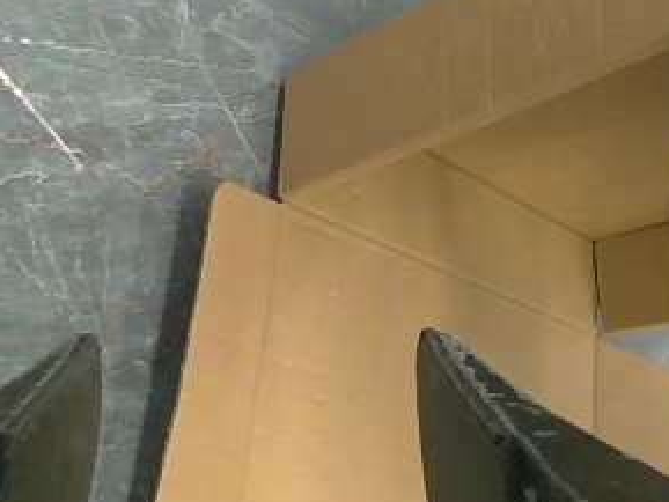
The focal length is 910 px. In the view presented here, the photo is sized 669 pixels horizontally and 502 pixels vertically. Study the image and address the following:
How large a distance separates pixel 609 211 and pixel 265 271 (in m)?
0.23

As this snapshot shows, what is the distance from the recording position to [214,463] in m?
0.33

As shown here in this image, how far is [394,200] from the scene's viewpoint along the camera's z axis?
0.43 metres

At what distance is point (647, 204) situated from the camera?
49.8cm

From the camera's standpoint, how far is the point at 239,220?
0.35 m

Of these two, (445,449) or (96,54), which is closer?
(445,449)

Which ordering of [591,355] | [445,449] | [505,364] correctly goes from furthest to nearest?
[591,355] → [505,364] → [445,449]

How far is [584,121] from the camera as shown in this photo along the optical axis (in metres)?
0.41

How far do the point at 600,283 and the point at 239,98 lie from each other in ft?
0.88

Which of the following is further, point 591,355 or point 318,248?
point 591,355

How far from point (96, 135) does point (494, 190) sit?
9.22 inches

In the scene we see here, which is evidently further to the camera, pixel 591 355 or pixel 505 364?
pixel 591 355

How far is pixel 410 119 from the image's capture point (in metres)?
0.34

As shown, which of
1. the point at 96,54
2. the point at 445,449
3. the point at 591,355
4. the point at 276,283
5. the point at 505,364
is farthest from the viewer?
the point at 591,355

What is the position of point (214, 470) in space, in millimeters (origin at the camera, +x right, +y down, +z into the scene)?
(-44, 80, 328)

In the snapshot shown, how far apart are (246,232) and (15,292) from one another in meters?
0.09

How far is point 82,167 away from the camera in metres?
0.33

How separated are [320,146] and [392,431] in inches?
5.26

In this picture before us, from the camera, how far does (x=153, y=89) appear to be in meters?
0.36

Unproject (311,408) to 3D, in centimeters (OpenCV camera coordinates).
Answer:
(-1.0, 6.5, 37.9)

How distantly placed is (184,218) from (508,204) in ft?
0.68

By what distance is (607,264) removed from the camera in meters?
0.55

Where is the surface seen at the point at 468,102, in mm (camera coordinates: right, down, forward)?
(46, -51, 317)
